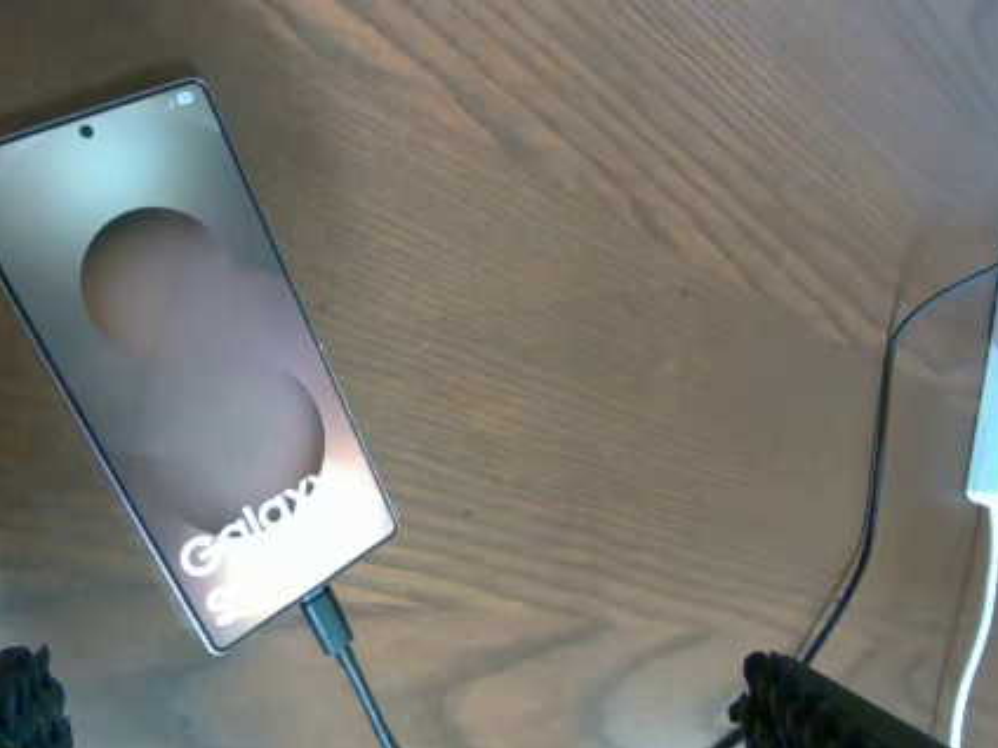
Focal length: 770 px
Does the phone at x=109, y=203 lie left or right of the jaws? Answer in a sentence. Answer: From the hand's current position, the phone is to the left.
Tell me how much farther the gripper must advance to line up with the phone. Measure in mm. Answer in a sentence. Answer: Along the tool axis, the phone sits beyond the tool tip by 151 millimeters.
In the wrist cam, what up/down offset separates the end effector's pointing axis from the phone in mm? Answer in a sentence. Answer: In the wrist view, the vertical jog that puts the tool tip in line with the phone is 34 millimeters up.
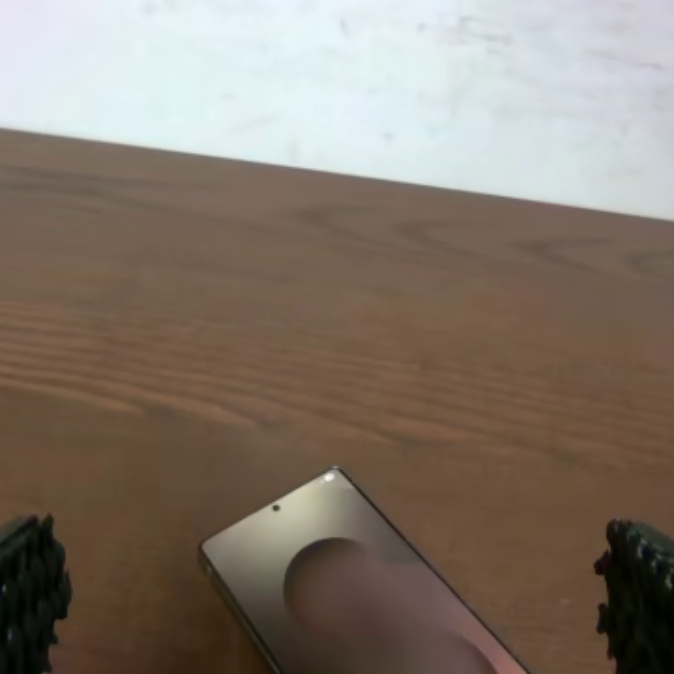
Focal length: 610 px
Tell me how much farther the gripper must advance to line up with the phone. Measure in mm. Answer in a sentence. Answer: Along the tool axis, the phone sits beyond the tool tip by 104 millimeters.
In the wrist cam, what up/down offset separates the end effector's pointing axis from the phone in mm? Answer in a sentence. Answer: In the wrist view, the vertical jog that puts the tool tip in line with the phone is 133 millimeters down.
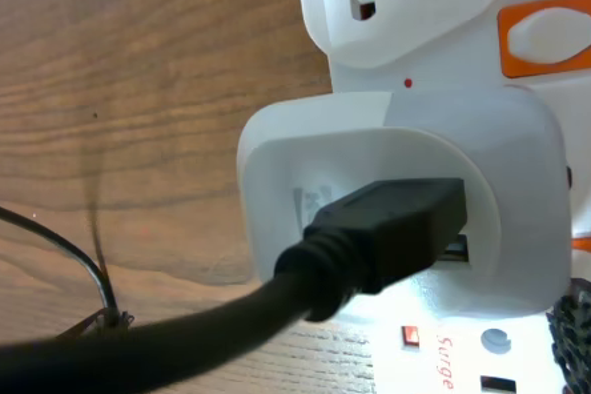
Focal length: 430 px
Tell me how much farther the gripper must advance to line up with the white power strip at x=459, y=373. Measure in mm. Answer in a sentence. Answer: Along the tool axis, the white power strip at x=459, y=373 sits beyond the tool tip by 10 millimeters.
In the wrist cam, what up/down offset separates the end effector's pointing axis from the white adapter at x=329, y=143 in mm? Answer in a sentence. Answer: In the wrist view, the vertical jog that puts the tool tip in line with the white adapter at x=329, y=143 is 43 millimeters up.
